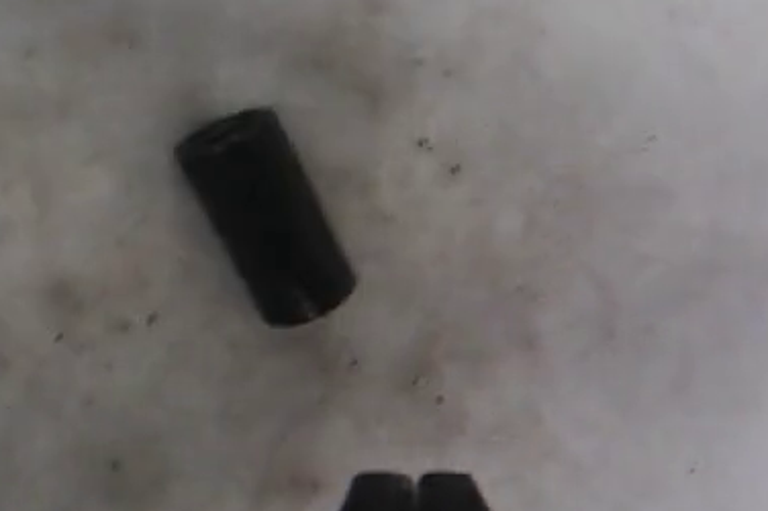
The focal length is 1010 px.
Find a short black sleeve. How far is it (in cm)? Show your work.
Position in the image: (264, 215)
Edge pixels: (216, 119), (321, 316)
Size in pixels = sqrt((321 - 216)^2 + (316 - 119)^2) = 223 px
Actual size ≈ 3.6 cm
Depth = focal length * actual size / size in pixels = 1010 * 3.6 / 223 = 16.3 cm
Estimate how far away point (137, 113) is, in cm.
16.0
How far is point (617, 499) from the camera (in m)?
0.23
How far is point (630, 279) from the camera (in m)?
0.22
